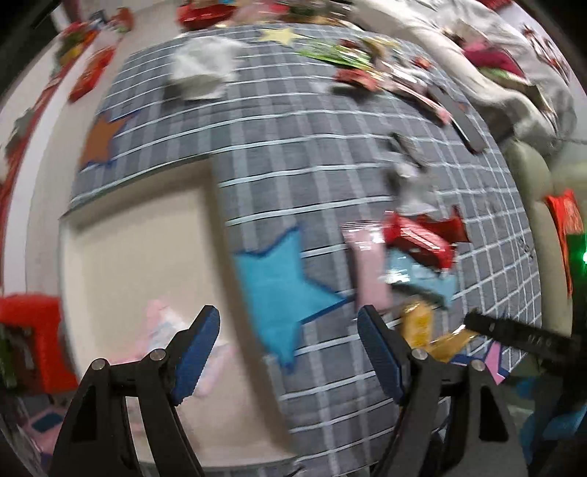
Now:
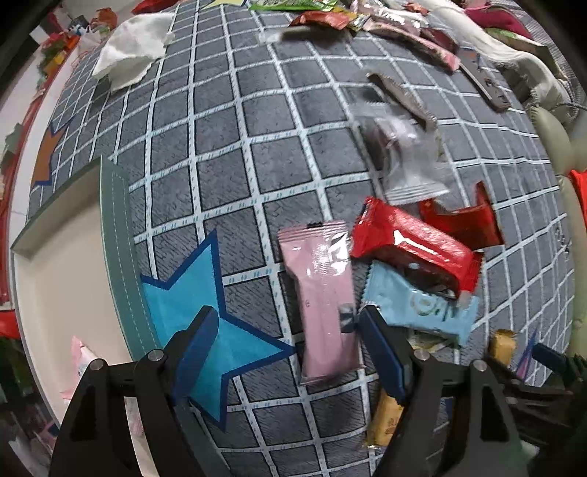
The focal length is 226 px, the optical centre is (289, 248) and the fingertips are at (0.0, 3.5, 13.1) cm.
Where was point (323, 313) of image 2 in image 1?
[368, 276]
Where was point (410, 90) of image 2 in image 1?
[414, 142]
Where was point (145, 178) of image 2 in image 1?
[236, 179]
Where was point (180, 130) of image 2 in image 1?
[263, 149]
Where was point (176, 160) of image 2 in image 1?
[263, 171]
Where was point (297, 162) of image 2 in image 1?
[348, 185]
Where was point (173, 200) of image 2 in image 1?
[262, 199]
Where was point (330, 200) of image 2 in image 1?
[370, 210]
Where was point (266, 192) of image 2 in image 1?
[331, 201]
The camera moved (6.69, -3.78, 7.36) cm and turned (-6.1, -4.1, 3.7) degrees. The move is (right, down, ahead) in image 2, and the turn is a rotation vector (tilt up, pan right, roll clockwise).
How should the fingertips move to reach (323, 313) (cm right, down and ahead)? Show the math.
In image 1: (368, 276)
Lens distortion: small
With the camera's turn undone = (368, 276) rotated by (6.1, 4.1, -3.7) degrees = (387, 246)
Shift in y = 246 - 313 = -67 px
Pixels from centre = 246 - 248 = -2 px
Depth = (focal length · move down - pixels from centre · move ahead) / shift = (226 · (-3.78) - (-2) · 7.36) / (-67) = (-854.28 - (-14.72)) / (-67) = -839.56 / (-67) = 12.5 cm
Right of the camera ≈ 2.0 cm
Down from the camera ≈ 3.7 cm
From the fingertips = (right, down, depth) - fingertips = (2.0, 3.7, 12.5) - (0.0, 3.5, 13.1) = (2.0, 0.2, -0.6) cm
If I closed now, would that point be between the fingertips? maybe
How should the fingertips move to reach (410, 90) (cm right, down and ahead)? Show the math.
In image 1: (414, 142)
Lens distortion: too large to triangulate
Depth ≈ 14.7 cm
Right of the camera ≈ 11.2 cm
Down from the camera ≈ -14.5 cm
From the fingertips = (right, down, depth) - fingertips = (11.2, -14.5, 14.7) - (0.0, 3.5, 13.1) = (11.2, -18.0, 1.6) cm
If I closed now, would that point be between the fingertips? no
